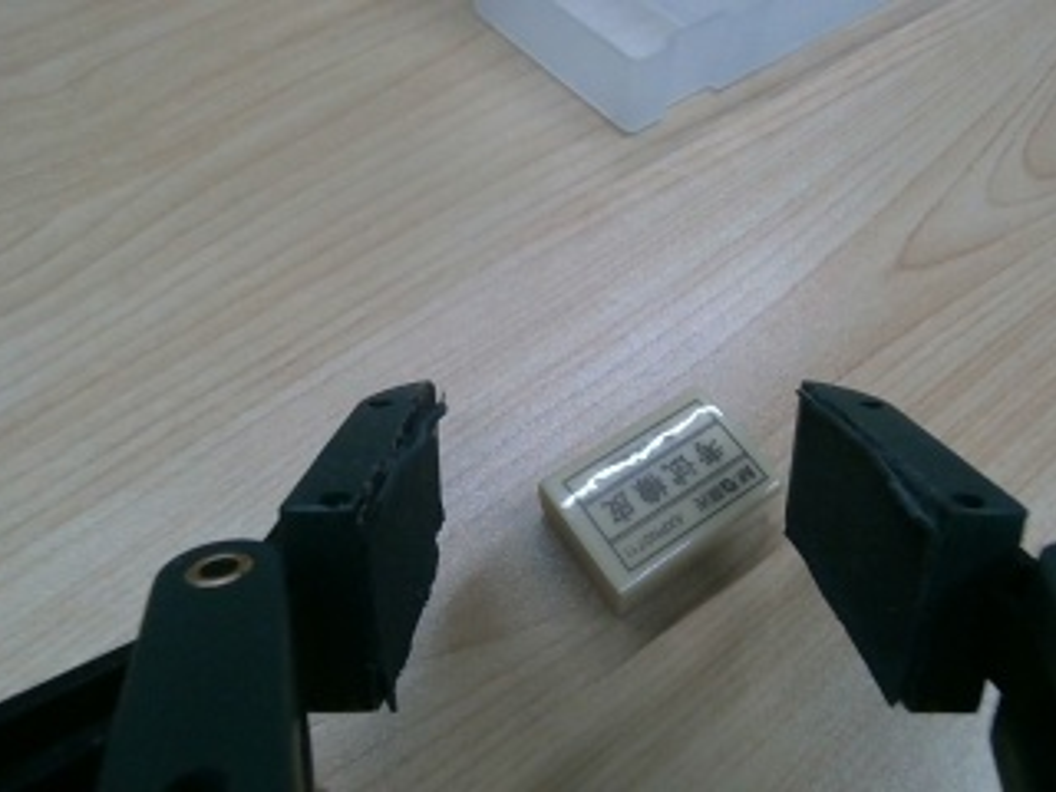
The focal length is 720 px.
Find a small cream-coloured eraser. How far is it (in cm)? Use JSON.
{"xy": [658, 493], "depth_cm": 11.3}
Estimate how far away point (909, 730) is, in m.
0.107
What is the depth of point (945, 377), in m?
0.138
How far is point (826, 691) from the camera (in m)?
0.110
